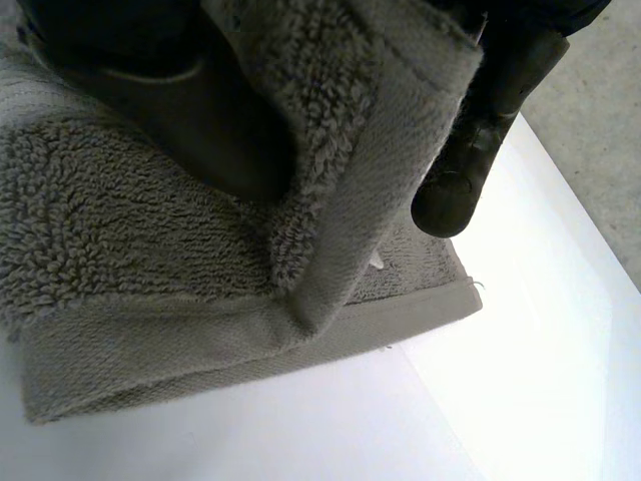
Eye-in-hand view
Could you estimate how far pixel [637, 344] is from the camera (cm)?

~45.6 centimetres

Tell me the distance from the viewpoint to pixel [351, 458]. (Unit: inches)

~5.7 inches

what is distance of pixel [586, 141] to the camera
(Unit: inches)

~22.4 inches

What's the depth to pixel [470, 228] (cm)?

~27.9 centimetres

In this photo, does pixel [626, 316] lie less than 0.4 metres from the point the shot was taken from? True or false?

false

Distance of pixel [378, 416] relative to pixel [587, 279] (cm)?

~37.9 centimetres

